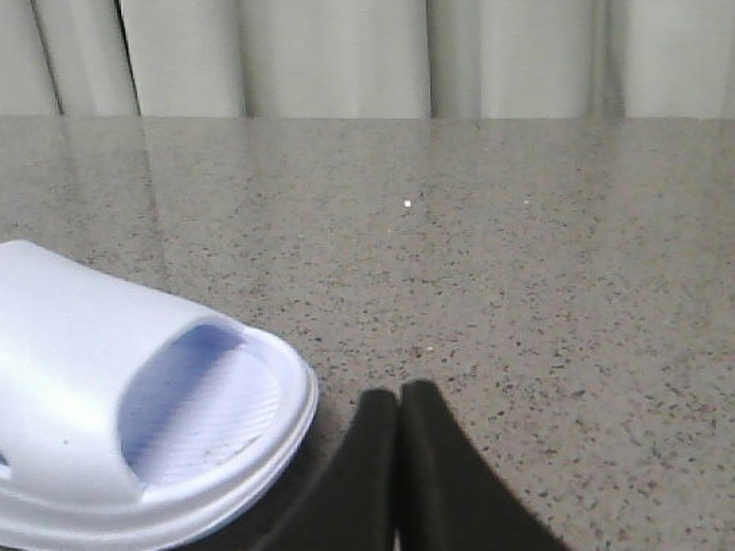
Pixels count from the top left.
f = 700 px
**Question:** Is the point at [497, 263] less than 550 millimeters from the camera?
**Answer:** Yep

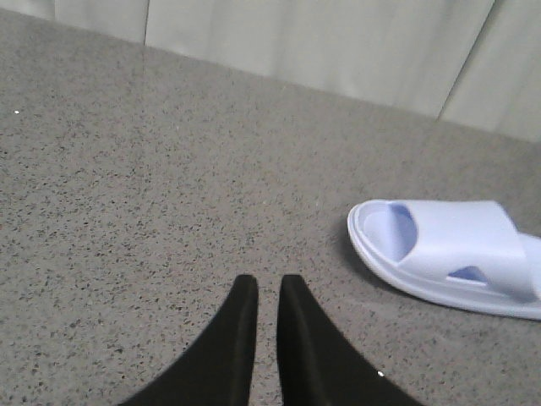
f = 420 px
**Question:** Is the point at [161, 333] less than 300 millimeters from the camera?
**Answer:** Yep

